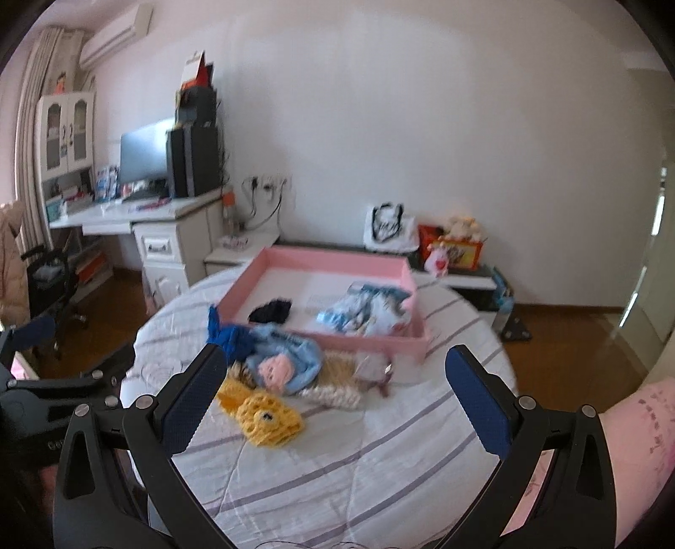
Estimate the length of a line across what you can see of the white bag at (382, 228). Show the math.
Real size ≈ 28.7 cm
Endpoints: (364, 228), (417, 228)
Size in the image = 417 - 364 = 53 px
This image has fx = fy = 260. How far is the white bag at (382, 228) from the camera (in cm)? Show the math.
Depth = focal length × real size / size in the image = 260 × 28.7 / 53 = 140.8 cm
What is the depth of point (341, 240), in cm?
154.0
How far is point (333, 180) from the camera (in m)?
1.38
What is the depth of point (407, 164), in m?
1.29
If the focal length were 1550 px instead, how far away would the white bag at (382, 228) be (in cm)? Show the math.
Depth = focal length × real size / size in the image = 1550 × 28.7 / 53 = 839.3 cm
